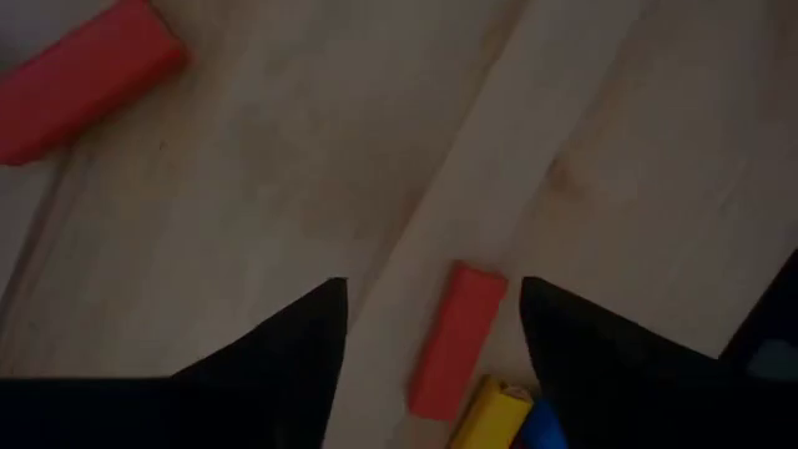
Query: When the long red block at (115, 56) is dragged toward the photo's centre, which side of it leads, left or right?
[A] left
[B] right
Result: [B]
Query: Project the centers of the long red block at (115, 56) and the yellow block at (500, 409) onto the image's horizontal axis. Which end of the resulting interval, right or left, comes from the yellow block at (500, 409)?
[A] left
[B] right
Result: [B]
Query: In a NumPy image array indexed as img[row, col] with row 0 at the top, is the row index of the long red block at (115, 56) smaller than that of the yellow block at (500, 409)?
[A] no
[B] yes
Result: [B]
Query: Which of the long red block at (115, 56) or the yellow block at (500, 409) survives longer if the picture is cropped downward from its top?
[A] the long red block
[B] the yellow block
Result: [B]
